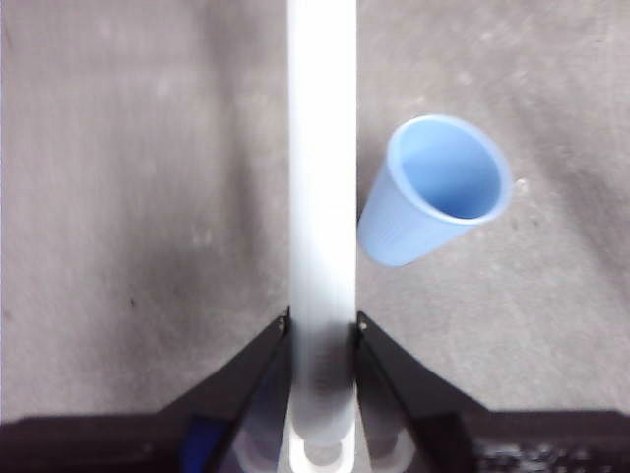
Input: Quick one: depth of the spot at pixel x=528, y=274? I need it in centimetres. Digits only.
Output: 40.5
Input: what is distance between the spot at pixel x=110, y=183 and the spot at pixel x=538, y=149
I need it in centimetres. Digits only.
Output: 42.1
Input: Say which is more distant from the camera: the spot at pixel x=538, y=149 or the spot at pixel x=110, y=183.
Output: spot at pixel x=538, y=149
Input: closest to cam between the spot at pixel x=463, y=176 and the spot at pixel x=363, y=108?
Output: spot at pixel x=463, y=176
Input: Would you say the spot at pixel x=253, y=368 sits under 22 cm away from the camera? True or false?
Output: True.
Input: Tell me how far into the scene the spot at pixel x=213, y=191 sits, measured from the camera. I need it in centimetres. Digits only.
Output: 35.7
Input: How far is it from the spot at pixel x=213, y=191 over to the spot at pixel x=463, y=176? I need it in centimetres. Digits only.
Output: 19.3
